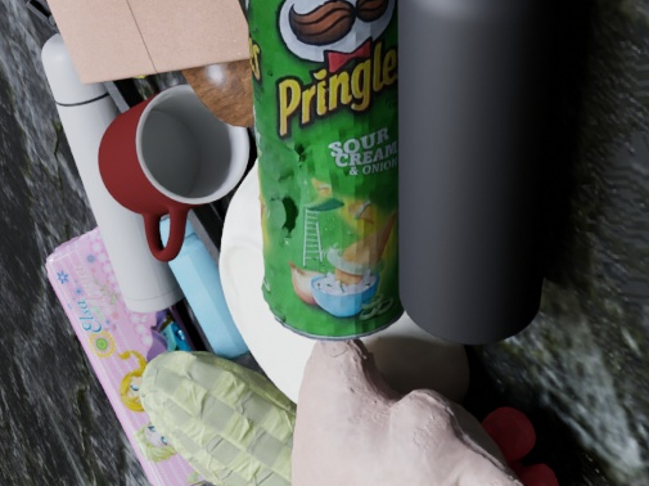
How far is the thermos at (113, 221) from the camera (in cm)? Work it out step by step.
Edge pixels: (60, 35), (157, 312)
True size across the view ≈ 21.9 cm
Apparent size = sqrt((157 - 60)^2 + (312 - 35)^2) = 293 px
Focal length ≈ 1180 px
Depth = focal length * true size / apparent size = 1180 * 21.9 / 293 = 88.2 cm
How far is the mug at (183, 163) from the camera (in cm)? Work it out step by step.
Edge pixels: (246, 129), (146, 243)
True size across the view ≈ 9.5 cm
Apparent size = sqrt((246 - 146)^2 + (243 - 129)^2) = 152 px
Depth = focal length * true size / apparent size = 1180 * 9.5 / 152 = 73.8 cm
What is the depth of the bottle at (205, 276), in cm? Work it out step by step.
Edge pixels: (186, 226), (247, 352)
True size across the view ≈ 9.9 cm
Apparent size = sqrt((247 - 186)^2 + (352 - 226)^2) = 140 px
Depth = focal length * true size / apparent size = 1180 * 9.9 / 140 = 83.4 cm
